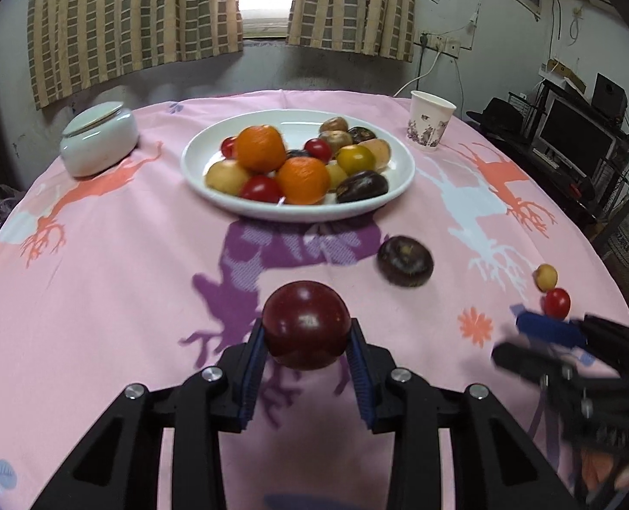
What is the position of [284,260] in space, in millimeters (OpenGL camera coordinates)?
(-22, -4, -195)

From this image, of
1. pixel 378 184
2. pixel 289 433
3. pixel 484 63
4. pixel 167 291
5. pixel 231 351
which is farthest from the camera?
pixel 484 63

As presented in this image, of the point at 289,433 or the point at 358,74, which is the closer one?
the point at 289,433

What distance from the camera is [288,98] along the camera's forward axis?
1.501ft

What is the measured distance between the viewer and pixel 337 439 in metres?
0.117

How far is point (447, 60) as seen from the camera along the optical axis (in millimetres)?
838

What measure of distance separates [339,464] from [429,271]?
0.142m

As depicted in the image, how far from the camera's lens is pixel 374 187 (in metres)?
0.204

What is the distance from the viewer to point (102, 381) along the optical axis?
114mm

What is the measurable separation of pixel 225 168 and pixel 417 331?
0.195m

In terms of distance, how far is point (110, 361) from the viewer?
0.408 feet

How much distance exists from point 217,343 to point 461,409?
13.5cm

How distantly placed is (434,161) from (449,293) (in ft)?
0.754

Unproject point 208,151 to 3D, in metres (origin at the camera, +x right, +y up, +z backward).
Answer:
(-0.125, 0.123, -0.280)

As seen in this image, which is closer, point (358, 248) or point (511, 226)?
point (358, 248)

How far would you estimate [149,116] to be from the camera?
38.5cm

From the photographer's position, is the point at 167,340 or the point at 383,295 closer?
the point at 167,340

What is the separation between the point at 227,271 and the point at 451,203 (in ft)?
0.813

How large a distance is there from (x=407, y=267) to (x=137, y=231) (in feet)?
0.749

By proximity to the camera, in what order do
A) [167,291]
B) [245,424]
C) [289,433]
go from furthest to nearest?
[167,291], [289,433], [245,424]

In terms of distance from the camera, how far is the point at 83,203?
8.84 inches

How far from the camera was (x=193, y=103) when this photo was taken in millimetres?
434

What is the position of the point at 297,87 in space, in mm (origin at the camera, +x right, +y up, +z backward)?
(-63, 656, -888)
